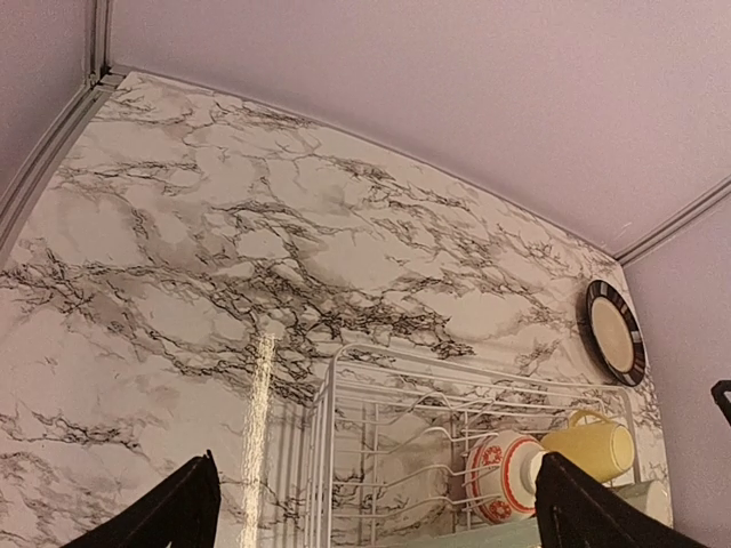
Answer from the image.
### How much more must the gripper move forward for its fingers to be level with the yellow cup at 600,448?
172 millimetres

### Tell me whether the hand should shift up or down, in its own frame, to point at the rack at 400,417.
Down

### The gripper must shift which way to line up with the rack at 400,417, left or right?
Right

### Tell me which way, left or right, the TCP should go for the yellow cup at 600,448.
Right

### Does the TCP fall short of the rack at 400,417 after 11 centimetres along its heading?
Yes

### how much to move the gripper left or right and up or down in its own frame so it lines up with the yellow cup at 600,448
Right: 243 millimetres, down: 217 millimetres

